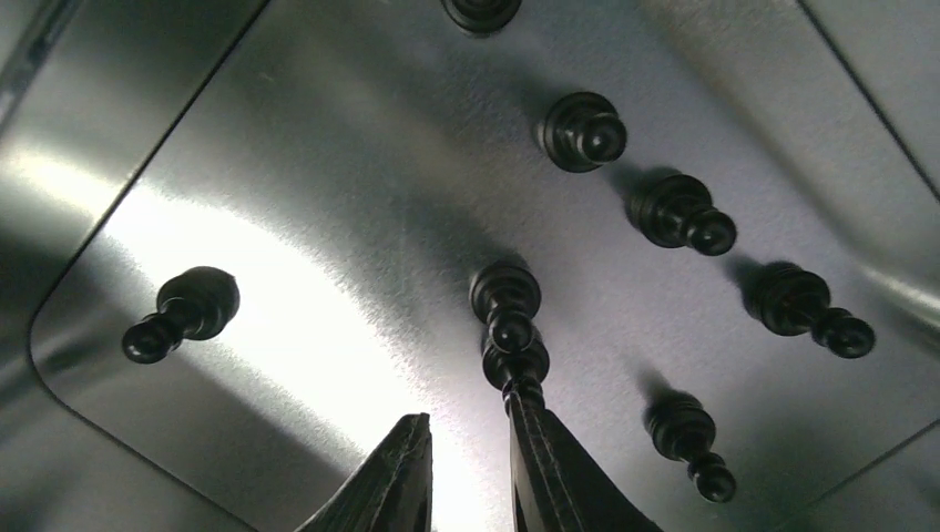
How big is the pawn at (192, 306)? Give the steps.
Actual size: about 2.6 cm
Endpoints: (122, 342), (236, 285)
Size in pixels = sqrt((236 - 122)^2 + (342 - 285)^2) = 127 px
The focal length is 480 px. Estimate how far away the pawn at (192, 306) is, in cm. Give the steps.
Distance = focal length * actual size / size in pixels = 480 * 2.6 / 127 = 9.8 cm
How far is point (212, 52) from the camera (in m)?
0.093
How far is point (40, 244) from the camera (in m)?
0.106
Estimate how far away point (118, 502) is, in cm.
13.0
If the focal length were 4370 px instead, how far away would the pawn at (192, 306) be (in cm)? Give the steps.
Distance = focal length * actual size / size in pixels = 4370 * 2.6 / 127 = 89.5 cm
